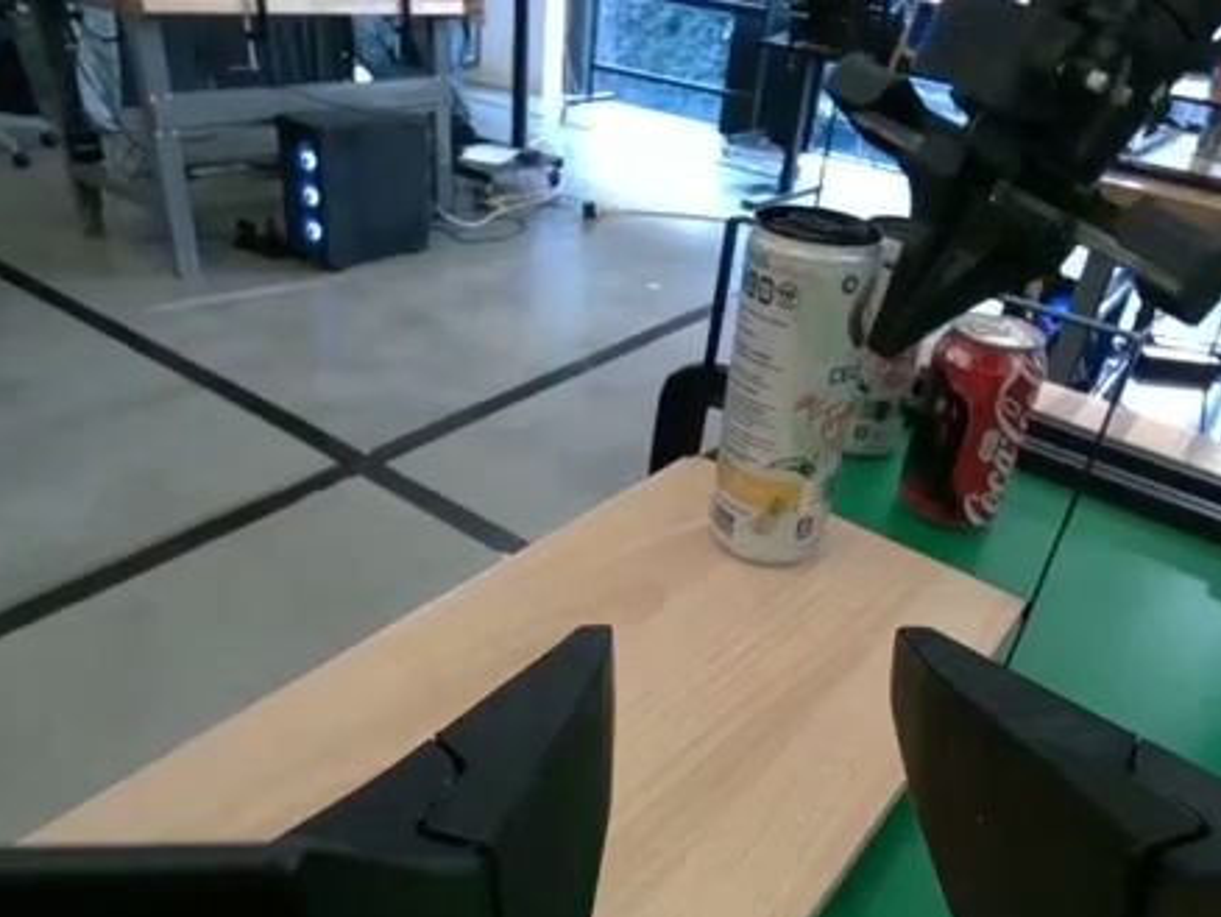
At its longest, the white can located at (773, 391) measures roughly 6.6 in.
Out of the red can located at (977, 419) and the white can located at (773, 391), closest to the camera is the white can.
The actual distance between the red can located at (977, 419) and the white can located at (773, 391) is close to 7.6 in.
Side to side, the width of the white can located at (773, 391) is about 2.5 in.
